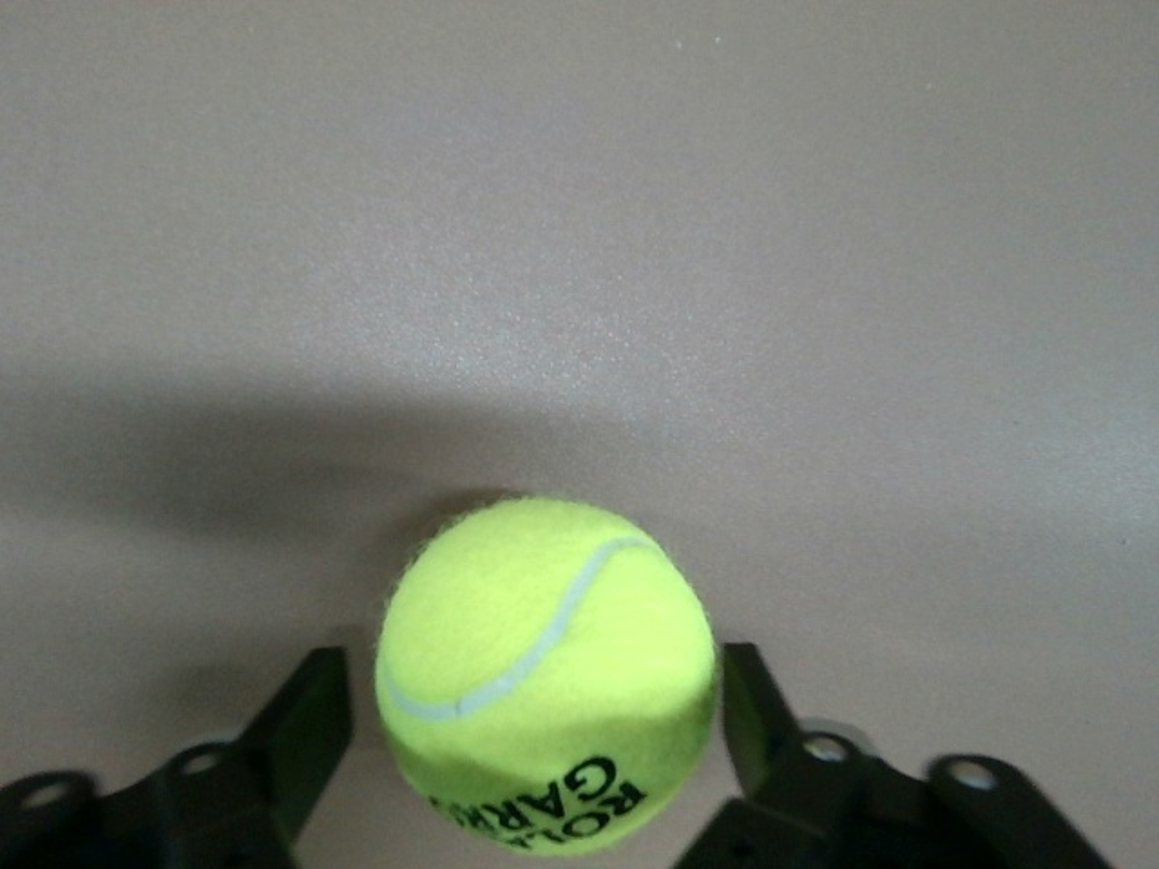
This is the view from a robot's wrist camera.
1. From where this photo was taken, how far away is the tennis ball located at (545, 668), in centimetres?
11.9 cm
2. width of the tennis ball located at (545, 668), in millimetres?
66 mm
